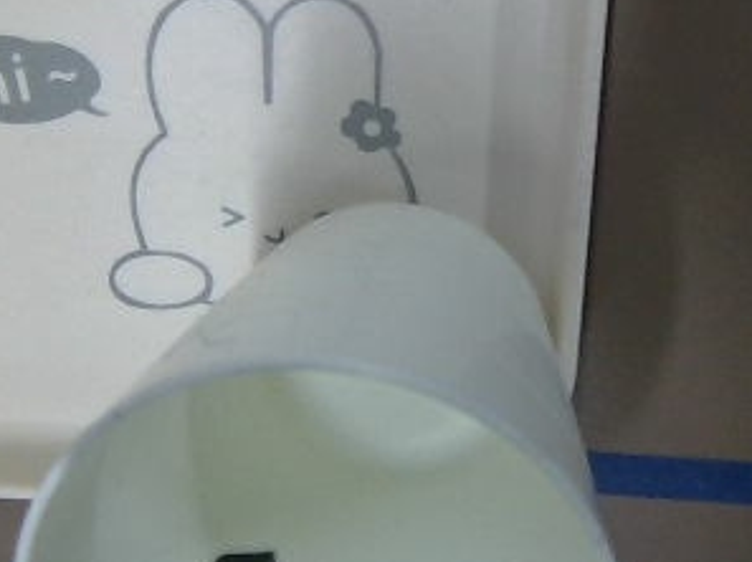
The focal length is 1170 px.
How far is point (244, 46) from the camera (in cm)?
20.8
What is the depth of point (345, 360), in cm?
14.1
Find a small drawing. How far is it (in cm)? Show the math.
Position in the image: (274, 122)
Opposite edges: (146, 146), (401, 157)
Apparent size = √((401 - 146)² + (157 - 146)²) = 255 px
Real size ≈ 4.7 cm
Depth = focal length × real size / apparent size = 1170 × 4.7 / 255 = 21.6 cm
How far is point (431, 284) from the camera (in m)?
0.175
